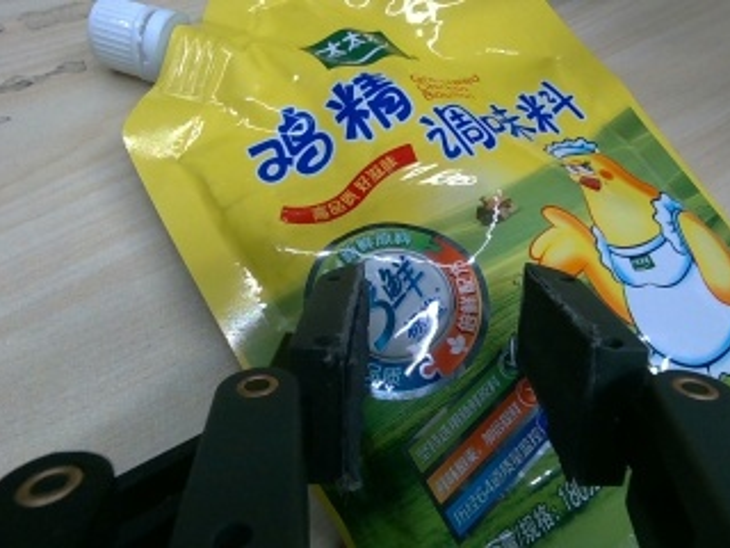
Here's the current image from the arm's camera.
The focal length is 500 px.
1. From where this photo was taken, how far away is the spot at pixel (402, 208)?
The depth is 12.6 cm.
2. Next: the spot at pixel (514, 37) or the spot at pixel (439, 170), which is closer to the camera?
The spot at pixel (439, 170) is in front.
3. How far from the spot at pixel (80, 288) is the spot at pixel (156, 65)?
About 6.7 cm.
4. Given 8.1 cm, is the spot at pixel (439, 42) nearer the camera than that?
no
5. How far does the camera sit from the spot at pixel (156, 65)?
Close to 14.7 cm.
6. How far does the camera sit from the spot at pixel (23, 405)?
Somewhere near 11.5 cm.
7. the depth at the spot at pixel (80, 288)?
The depth is 12.9 cm.
